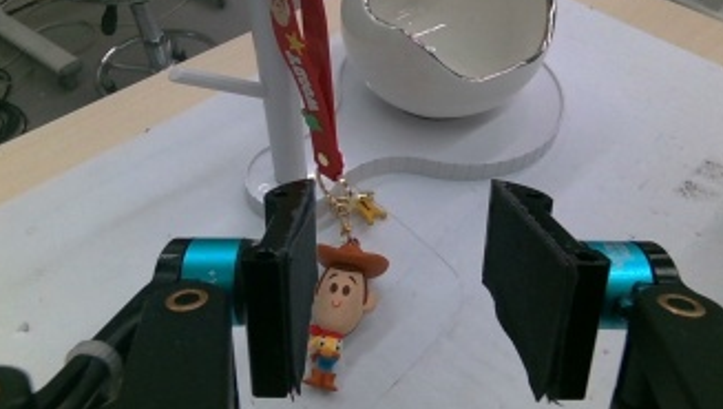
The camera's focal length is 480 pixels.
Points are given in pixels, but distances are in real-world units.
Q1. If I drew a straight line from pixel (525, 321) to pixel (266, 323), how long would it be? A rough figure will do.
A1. 0.05 meters.

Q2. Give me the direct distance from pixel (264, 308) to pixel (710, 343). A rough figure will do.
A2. 0.06 meters.

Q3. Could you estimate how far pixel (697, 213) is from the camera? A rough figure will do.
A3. 0.31 meters.

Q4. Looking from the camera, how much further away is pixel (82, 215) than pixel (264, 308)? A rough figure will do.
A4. 0.21 meters.

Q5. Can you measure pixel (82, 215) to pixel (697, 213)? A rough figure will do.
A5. 0.38 meters.

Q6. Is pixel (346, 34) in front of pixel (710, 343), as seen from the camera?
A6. No.

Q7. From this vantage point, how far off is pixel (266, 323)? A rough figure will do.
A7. 0.08 meters.

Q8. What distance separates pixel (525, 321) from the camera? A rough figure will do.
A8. 0.09 meters.

